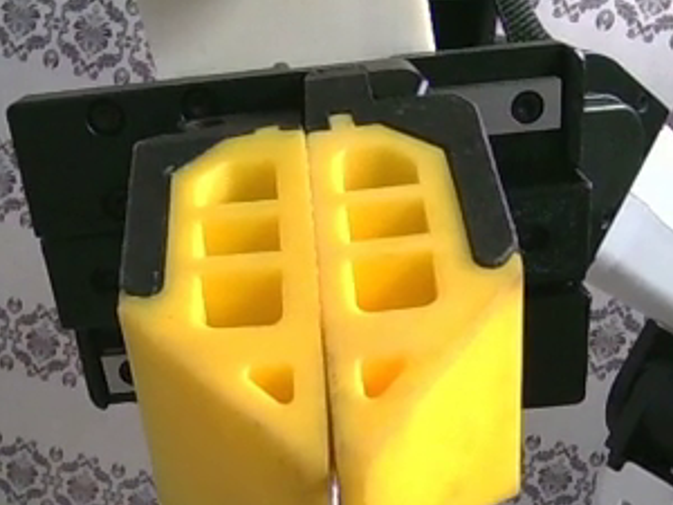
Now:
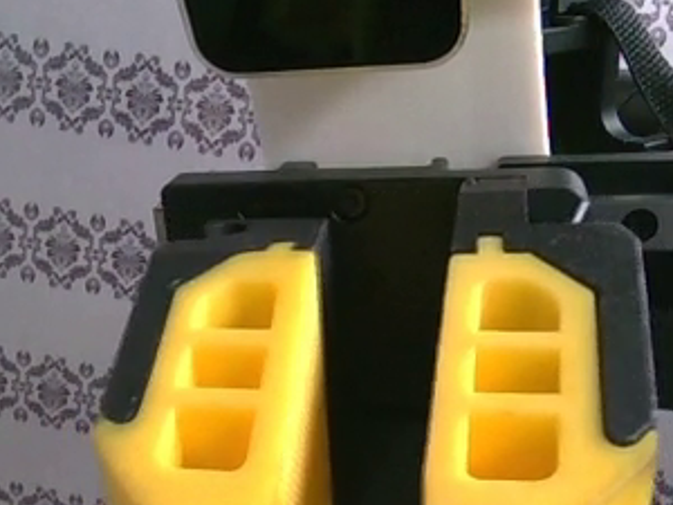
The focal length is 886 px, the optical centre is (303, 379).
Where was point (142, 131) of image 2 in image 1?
[88, 65]
